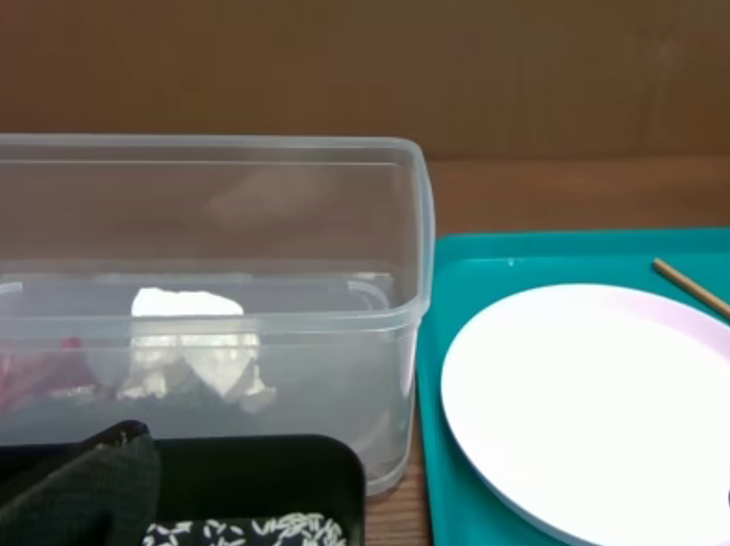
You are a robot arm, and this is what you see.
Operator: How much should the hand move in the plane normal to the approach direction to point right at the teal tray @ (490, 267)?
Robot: right by 30 millimeters, then down by 138 millimeters
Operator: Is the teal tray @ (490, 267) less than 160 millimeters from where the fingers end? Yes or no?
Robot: no
